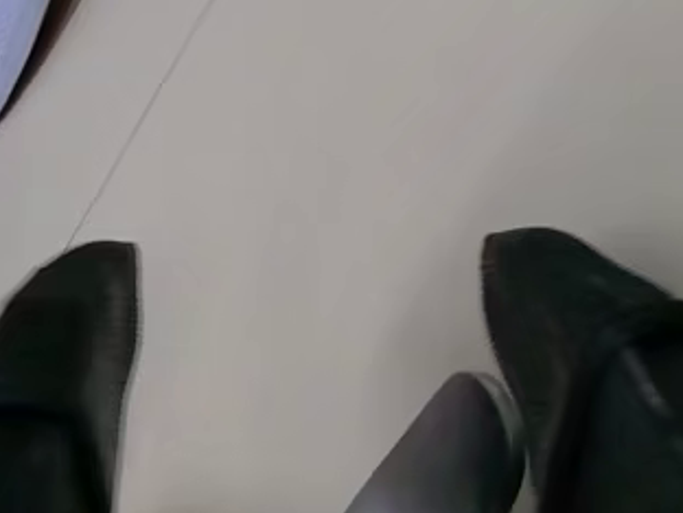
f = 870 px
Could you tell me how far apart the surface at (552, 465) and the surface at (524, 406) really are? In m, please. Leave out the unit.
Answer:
0.008
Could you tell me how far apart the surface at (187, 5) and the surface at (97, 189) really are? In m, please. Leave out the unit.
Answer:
0.072
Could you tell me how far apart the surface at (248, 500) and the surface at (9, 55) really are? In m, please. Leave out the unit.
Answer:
0.297
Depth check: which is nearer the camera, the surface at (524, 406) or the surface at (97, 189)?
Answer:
surface at (524, 406)
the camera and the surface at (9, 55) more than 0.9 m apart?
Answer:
Nope
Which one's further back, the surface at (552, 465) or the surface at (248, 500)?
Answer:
surface at (248, 500)
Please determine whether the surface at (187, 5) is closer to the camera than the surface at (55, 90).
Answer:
Yep
